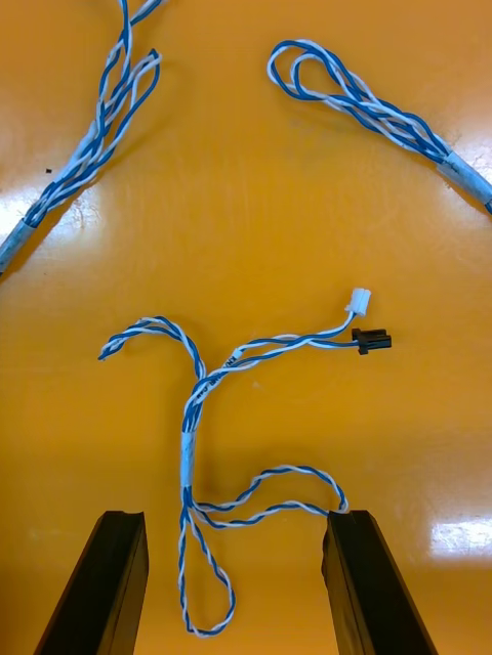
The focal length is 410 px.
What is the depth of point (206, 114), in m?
0.124
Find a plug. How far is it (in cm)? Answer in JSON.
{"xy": [366, 340], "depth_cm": 13.2}
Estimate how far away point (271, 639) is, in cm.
16.0
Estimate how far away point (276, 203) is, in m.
0.128
